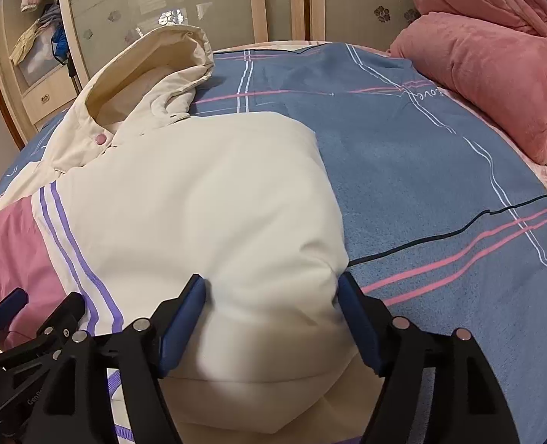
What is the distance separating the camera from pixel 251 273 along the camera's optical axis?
0.106 meters

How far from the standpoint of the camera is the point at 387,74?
423mm

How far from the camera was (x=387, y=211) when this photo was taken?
0.597 feet

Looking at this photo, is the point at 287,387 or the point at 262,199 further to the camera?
the point at 262,199

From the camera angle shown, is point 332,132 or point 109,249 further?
point 332,132

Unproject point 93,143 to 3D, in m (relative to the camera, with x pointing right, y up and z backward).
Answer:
(-0.233, 0.101, -0.224)

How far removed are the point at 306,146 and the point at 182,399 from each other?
0.554ft

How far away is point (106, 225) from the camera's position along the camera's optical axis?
13.2 centimetres

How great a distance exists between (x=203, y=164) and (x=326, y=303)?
0.363 feet

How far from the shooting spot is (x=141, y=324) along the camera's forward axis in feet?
0.228

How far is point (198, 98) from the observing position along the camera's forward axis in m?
0.364

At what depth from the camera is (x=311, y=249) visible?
108 mm

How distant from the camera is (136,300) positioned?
0.114 metres

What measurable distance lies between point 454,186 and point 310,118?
203 millimetres

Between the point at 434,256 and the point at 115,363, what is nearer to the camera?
the point at 115,363

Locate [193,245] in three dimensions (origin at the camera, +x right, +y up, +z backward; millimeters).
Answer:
(-43, -13, -122)

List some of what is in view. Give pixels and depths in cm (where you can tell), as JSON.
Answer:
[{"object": "jacket", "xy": [199, 182], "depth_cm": 13.9}, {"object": "rolled pink quilt", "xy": [496, 67]}, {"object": "blue striped bedspread", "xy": [428, 159], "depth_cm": 22.4}]

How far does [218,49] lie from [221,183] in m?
0.894
